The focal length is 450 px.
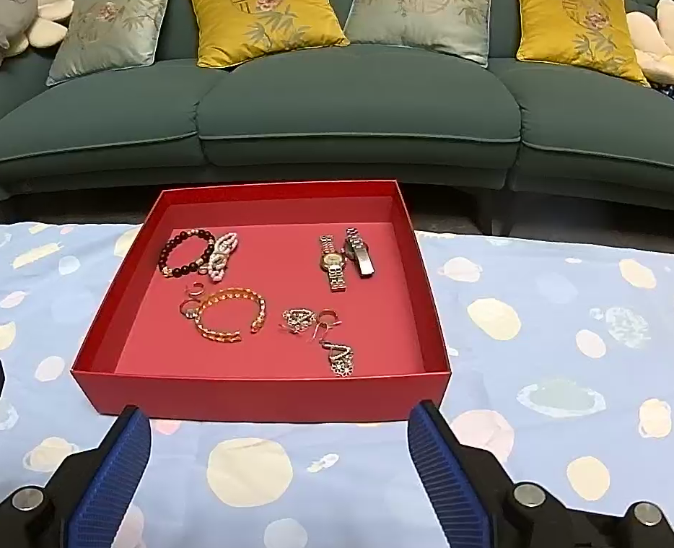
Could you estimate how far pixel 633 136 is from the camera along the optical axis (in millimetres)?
825

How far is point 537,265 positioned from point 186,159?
808 millimetres

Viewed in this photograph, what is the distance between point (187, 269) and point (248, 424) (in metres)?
0.178

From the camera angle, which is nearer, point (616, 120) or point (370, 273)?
point (370, 273)

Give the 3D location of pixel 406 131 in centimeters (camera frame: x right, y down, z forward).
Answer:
(14.7, -28.9, 87.0)

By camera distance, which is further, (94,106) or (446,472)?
(94,106)

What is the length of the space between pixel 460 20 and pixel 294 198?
37.92 inches

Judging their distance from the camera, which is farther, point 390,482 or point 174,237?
point 174,237

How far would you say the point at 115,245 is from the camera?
16.99 inches

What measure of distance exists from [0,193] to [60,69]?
0.453m

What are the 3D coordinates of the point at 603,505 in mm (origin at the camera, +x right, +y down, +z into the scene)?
(179, 144, 221)

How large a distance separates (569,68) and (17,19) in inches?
64.23

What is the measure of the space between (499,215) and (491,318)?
2.698 feet

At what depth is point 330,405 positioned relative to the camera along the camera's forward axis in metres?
0.264

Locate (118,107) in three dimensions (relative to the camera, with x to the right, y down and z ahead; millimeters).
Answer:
(-511, -407, 922)

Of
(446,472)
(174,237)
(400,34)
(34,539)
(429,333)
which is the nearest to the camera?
(34,539)

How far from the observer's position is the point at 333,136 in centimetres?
88.6

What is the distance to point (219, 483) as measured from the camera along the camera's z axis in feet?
0.800

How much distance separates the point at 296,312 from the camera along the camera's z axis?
35.9cm

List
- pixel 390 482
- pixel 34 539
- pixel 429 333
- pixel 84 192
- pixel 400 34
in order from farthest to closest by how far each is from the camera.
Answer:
pixel 84 192
pixel 400 34
pixel 429 333
pixel 390 482
pixel 34 539

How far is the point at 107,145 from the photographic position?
91.6 cm

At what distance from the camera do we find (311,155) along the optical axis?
91.8cm

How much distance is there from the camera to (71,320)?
13.69 inches
